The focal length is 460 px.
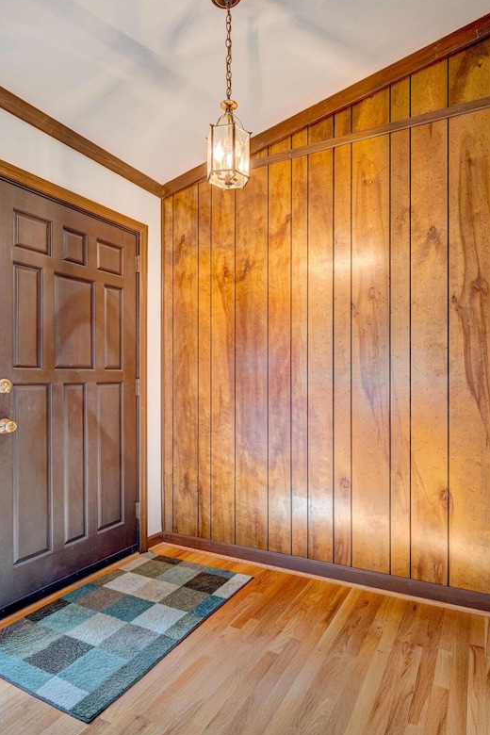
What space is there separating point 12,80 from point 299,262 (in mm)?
1707

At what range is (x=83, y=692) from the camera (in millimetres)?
1699

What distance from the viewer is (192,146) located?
297 centimetres

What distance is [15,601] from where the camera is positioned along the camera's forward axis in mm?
2267

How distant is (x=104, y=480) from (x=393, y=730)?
1.96 m

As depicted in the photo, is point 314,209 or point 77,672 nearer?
point 77,672

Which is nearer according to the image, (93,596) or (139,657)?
(139,657)

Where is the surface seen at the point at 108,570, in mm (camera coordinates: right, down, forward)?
(-834, 1244, 2783)

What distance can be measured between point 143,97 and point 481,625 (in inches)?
126

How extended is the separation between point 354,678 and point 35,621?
1.49 metres

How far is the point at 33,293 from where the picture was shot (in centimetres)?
240

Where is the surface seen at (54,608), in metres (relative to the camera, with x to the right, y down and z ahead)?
(-0.97, 1.23, 2.31)

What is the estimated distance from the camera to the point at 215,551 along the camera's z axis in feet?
10.1

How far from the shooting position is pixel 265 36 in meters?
2.27

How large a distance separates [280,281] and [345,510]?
4.68 ft

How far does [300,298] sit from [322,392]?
59cm

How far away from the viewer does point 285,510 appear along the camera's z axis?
2857 millimetres

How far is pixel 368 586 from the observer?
2588 millimetres

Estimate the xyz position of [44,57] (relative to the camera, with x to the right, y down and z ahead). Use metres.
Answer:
(-0.91, -1.40, 2.12)

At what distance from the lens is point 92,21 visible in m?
2.01

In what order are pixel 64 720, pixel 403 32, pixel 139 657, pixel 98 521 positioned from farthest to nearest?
pixel 98 521, pixel 403 32, pixel 139 657, pixel 64 720

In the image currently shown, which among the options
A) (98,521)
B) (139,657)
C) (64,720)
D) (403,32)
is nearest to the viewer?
(64,720)
